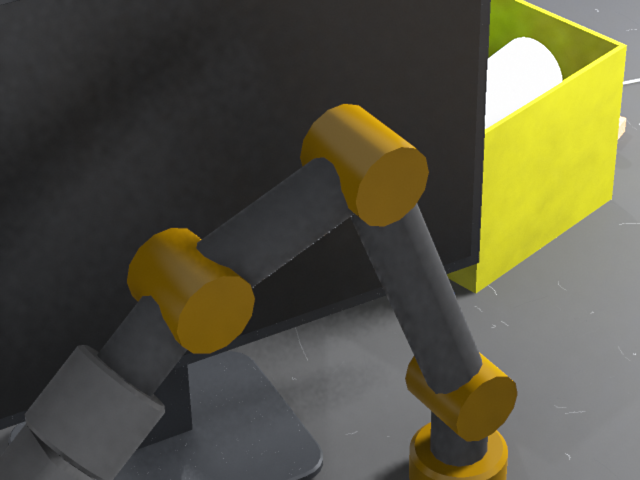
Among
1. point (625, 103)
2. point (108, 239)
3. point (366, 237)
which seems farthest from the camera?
point (625, 103)

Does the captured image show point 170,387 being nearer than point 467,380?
No

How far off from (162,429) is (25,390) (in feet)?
0.48

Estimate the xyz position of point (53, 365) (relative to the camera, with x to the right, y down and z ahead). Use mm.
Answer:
(-199, 94, 1363)

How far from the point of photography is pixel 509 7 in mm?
1724

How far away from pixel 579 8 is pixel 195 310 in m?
1.00

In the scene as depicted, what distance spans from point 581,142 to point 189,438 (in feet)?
1.52

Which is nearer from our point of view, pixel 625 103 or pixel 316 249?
pixel 316 249

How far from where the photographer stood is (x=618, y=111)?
66.35 inches

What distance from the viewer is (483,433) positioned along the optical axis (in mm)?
1381

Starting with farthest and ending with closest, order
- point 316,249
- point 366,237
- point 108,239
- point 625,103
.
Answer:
point 625,103, point 316,249, point 108,239, point 366,237

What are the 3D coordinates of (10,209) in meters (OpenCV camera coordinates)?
(-0.215, -0.021, 1.268)

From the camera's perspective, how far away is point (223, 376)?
5.038 feet

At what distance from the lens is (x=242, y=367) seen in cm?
154.4

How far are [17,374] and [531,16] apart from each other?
2.079 ft

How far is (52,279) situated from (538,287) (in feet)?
1.66

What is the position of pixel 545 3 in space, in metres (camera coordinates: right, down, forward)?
(0.253, -0.266, 2.049)

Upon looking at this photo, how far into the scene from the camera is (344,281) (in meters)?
1.46

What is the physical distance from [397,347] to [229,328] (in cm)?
41.6

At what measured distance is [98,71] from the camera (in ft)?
4.07

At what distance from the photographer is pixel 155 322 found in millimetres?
1167

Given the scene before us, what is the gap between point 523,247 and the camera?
1.66m

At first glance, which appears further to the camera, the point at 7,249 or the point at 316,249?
the point at 316,249
